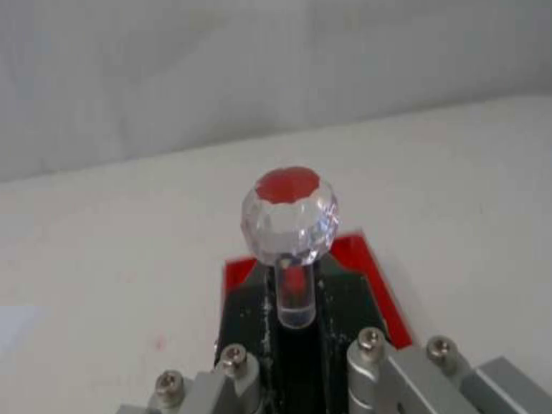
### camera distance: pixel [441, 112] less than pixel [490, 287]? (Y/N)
N

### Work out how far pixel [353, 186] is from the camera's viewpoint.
Roughly 31 centimeters

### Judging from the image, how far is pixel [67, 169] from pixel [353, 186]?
Roughly 36 centimeters

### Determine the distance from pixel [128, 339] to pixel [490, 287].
Roughly 23 centimeters

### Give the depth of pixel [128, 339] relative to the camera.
Roughly 22 centimeters

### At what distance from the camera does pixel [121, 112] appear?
Roughly 41 centimeters

